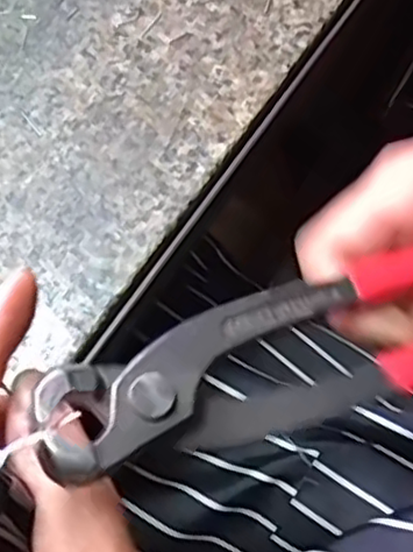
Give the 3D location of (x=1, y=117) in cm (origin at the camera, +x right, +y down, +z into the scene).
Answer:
(-9.5, -7.4, 32.1)

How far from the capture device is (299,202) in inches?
40.27

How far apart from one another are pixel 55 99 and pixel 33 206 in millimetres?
56

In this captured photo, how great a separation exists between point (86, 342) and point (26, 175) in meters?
0.081

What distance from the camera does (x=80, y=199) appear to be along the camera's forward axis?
310mm

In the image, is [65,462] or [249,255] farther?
[249,255]

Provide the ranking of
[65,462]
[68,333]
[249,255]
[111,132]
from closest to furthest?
[65,462] → [68,333] → [111,132] → [249,255]

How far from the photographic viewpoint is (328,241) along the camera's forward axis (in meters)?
0.209

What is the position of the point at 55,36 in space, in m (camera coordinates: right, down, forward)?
(-0.074, -0.118, 0.336)

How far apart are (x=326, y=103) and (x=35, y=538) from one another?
86.3 cm

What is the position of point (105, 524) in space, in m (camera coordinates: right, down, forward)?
(-0.023, 0.057, 0.170)

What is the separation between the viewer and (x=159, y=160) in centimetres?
31.8

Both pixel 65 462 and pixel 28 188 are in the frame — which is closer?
pixel 65 462

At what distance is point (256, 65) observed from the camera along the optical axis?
336 mm

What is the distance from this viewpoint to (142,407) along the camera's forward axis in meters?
0.161

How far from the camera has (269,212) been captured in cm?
102.7

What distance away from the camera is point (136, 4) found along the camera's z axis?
34.5cm

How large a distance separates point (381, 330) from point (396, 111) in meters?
0.839

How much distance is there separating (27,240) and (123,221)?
42mm

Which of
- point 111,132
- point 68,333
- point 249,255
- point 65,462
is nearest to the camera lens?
point 65,462

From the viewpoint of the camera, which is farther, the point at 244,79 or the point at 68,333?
the point at 244,79

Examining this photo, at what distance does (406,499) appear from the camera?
400mm

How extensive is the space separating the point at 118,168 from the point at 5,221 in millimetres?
54
